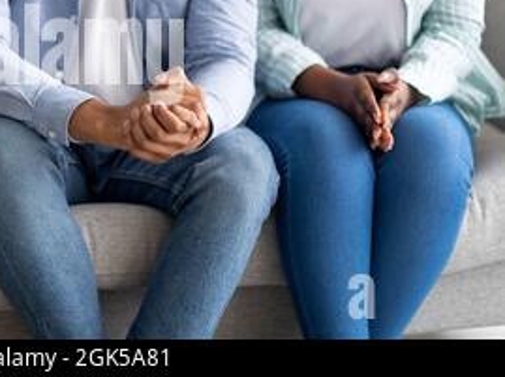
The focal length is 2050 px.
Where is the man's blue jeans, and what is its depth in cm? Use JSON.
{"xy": [104, 175], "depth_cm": 320.0}
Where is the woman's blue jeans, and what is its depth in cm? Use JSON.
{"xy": [365, 212], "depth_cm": 311.4}
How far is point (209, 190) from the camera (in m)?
3.027
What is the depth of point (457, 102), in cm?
339.2
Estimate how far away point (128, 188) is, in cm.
318.7
